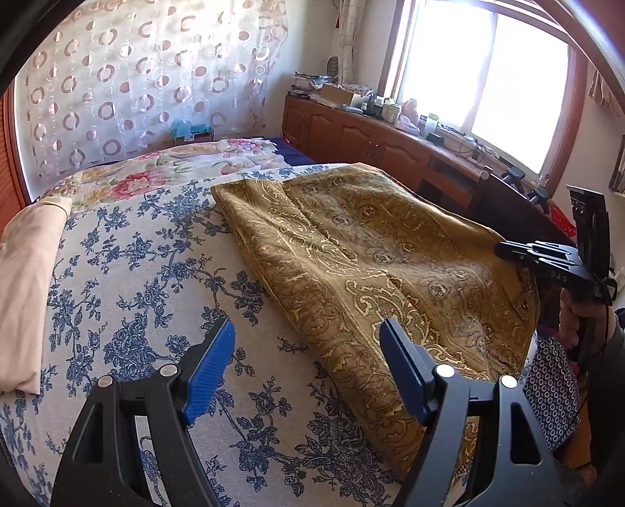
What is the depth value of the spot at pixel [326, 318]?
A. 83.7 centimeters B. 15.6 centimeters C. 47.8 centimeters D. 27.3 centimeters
B
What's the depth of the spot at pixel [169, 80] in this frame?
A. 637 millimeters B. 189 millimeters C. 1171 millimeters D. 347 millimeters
C
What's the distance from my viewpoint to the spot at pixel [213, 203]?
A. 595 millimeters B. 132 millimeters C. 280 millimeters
C
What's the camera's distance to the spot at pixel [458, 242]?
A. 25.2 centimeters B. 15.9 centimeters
A
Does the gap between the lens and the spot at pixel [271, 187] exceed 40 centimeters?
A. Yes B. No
B
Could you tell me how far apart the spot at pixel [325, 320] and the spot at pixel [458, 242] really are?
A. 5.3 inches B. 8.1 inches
B
